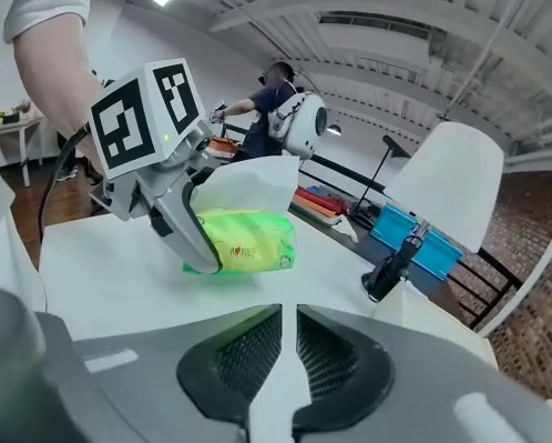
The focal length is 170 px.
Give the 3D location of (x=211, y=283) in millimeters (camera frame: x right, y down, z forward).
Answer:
(-97, 92, 233)

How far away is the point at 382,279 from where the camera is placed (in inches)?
12.26

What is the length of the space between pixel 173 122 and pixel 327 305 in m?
0.315

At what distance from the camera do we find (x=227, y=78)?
3.008m

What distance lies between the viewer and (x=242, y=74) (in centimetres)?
316.6

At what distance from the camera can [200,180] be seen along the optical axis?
196mm

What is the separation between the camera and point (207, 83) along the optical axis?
282.1cm

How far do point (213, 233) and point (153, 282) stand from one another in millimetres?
129

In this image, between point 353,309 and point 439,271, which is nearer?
point 353,309

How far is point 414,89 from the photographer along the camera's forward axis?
1.991 meters

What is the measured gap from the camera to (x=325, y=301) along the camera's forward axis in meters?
0.268

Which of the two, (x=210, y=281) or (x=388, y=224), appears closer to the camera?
(x=210, y=281)

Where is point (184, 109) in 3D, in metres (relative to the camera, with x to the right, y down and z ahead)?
(-0.079, -0.095, 0.119)

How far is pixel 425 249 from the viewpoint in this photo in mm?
544

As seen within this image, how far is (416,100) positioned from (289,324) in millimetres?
3840

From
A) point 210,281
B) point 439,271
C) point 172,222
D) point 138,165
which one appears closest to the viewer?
point 138,165

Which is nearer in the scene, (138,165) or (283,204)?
(138,165)

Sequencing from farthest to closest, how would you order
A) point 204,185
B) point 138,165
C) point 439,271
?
point 439,271, point 204,185, point 138,165

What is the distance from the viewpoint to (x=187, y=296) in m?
0.201

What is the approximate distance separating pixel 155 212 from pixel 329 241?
442mm

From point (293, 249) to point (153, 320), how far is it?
0.620ft

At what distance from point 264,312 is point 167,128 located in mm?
141

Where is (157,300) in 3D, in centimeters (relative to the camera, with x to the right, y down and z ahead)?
(-15.3, 10.0, 18.0)
